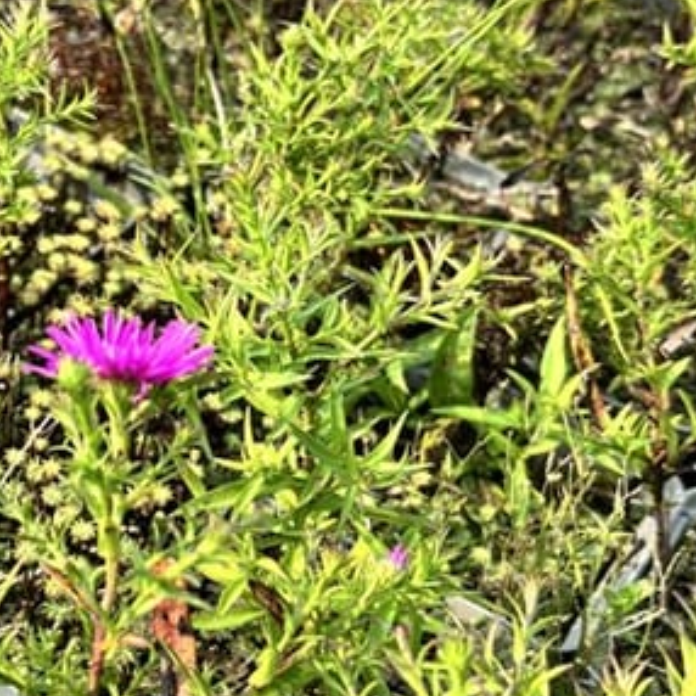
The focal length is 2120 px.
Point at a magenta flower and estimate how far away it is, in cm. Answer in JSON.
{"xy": [122, 349], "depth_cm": 38.5}
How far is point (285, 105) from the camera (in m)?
0.487
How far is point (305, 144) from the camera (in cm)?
49.8
